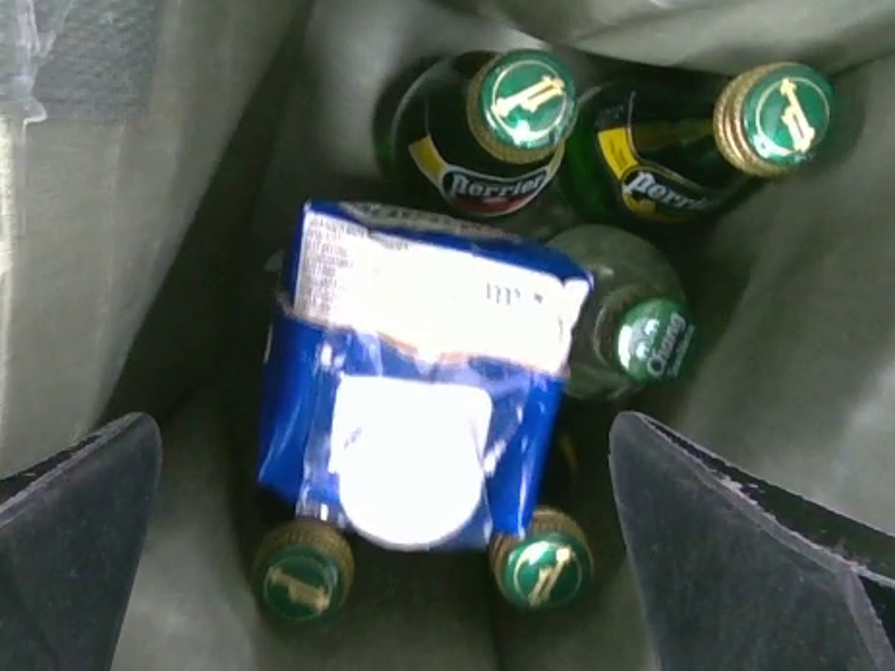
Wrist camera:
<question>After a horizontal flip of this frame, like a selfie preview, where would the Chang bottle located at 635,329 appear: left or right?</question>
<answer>left</answer>
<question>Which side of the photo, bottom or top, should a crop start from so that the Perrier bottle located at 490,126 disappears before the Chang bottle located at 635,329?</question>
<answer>top</answer>
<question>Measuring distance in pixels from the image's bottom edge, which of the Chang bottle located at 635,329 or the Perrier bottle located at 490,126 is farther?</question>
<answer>the Perrier bottle</answer>
